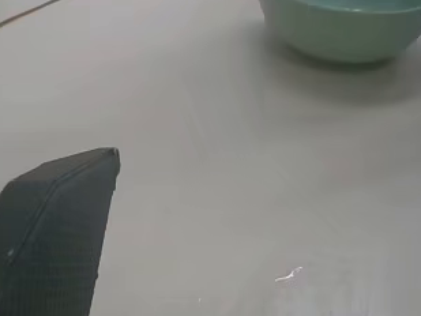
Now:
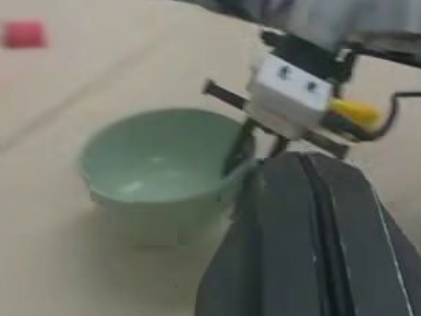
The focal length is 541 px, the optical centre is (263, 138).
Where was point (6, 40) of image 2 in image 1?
out of view
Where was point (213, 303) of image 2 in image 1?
on the gripper
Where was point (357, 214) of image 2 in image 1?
on the gripper
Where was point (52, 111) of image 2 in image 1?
out of view
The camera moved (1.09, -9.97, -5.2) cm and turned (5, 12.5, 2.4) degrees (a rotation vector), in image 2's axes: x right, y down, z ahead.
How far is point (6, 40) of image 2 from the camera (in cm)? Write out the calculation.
In image 1: out of view, so can't triangulate
Estimated depth ~ 61.6 cm
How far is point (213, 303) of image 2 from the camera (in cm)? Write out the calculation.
In image 1: it moves with the camera, so can't triangulate
Estimated depth ~ 6.5 cm
